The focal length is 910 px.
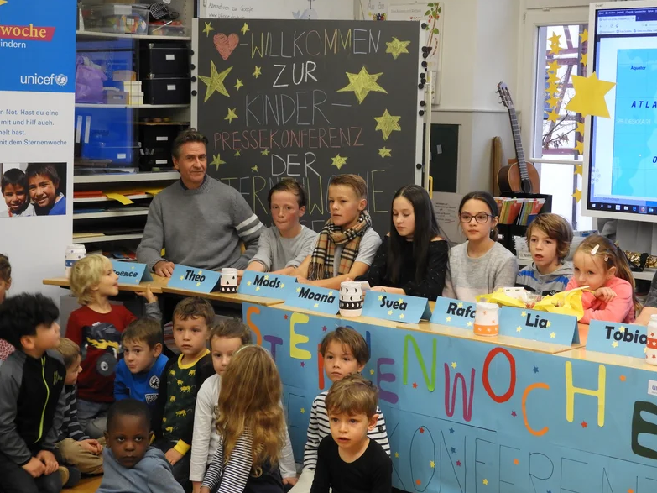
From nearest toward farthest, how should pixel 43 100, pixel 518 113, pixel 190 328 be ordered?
pixel 190 328 < pixel 43 100 < pixel 518 113

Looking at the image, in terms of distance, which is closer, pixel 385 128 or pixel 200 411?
pixel 200 411

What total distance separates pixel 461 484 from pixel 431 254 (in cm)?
95

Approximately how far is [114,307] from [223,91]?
1943 millimetres

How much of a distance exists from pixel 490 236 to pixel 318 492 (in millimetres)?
1389

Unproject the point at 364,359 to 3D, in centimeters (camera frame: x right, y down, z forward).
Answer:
(12, 37, 294)

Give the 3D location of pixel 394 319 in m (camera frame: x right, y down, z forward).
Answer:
(0.22, 0.25, 3.07)

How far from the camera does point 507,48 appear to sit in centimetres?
644

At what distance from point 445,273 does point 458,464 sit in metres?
0.86

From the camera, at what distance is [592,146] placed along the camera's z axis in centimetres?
466

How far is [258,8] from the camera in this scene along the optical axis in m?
5.98

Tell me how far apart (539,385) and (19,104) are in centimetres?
261

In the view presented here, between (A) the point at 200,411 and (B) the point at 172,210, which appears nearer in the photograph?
(A) the point at 200,411

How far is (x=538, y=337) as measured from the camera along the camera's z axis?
2.75 metres

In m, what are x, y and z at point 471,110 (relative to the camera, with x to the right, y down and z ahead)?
(0.99, -0.93, 6.26)

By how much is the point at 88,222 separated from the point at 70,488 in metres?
2.28

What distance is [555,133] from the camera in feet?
20.8

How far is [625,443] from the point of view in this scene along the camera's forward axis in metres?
2.48

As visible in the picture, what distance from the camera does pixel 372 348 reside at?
3.04m

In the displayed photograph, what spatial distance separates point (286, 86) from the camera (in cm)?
523

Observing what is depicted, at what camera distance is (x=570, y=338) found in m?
2.69

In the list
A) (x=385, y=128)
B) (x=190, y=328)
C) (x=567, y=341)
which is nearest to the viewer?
(x=567, y=341)
